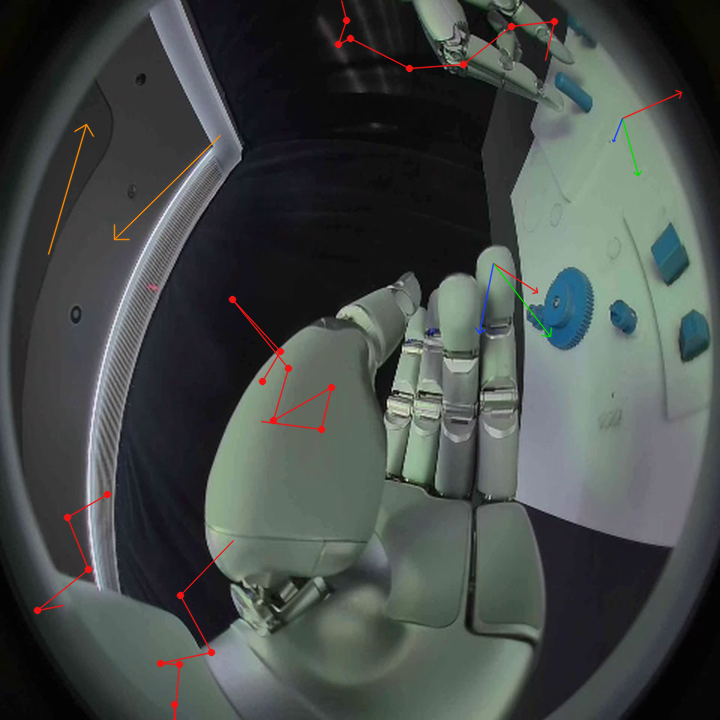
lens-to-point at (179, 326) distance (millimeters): 744
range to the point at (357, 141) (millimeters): 829
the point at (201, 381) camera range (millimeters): 691
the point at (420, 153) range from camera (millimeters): 782
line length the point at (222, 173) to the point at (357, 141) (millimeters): 845
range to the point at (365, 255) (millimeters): 719
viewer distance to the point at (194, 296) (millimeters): 768
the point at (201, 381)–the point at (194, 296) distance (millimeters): 356
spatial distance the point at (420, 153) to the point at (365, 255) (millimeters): 569
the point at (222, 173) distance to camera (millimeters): 889
